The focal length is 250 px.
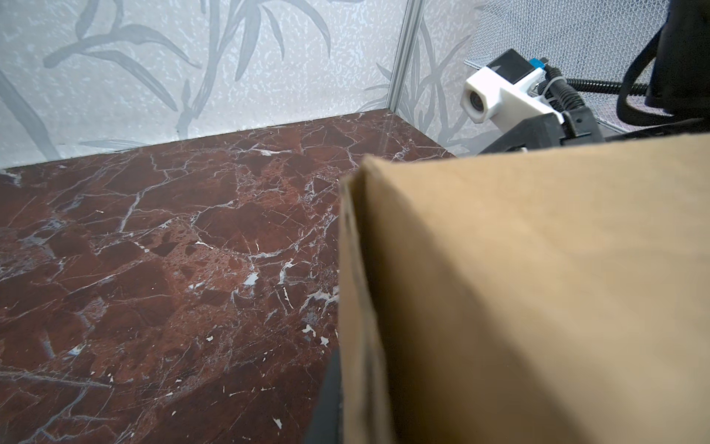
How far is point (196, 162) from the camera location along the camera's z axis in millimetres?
478

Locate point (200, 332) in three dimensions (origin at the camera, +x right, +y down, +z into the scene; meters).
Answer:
(-0.174, 0.118, 0.283)

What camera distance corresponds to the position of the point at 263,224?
1.315 feet

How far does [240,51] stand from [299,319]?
522 mm

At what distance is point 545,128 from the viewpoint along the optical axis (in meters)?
0.154

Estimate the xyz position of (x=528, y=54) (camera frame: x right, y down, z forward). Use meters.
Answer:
(0.363, -0.324, 0.518)

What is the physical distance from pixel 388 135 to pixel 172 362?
23.98 inches

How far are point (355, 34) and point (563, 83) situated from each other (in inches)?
23.30

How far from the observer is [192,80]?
50.2 centimetres

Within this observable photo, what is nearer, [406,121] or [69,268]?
[69,268]

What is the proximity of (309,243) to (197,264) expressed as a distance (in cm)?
15.4

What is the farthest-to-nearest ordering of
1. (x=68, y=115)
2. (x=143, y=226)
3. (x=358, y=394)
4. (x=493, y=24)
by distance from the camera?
(x=493, y=24) > (x=68, y=115) > (x=143, y=226) > (x=358, y=394)

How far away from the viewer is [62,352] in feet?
0.822

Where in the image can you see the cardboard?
[538, 288]

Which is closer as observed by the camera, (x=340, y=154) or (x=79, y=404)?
(x=79, y=404)

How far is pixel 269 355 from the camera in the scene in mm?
277

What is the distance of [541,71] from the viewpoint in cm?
19.8

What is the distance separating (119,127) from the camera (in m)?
0.480
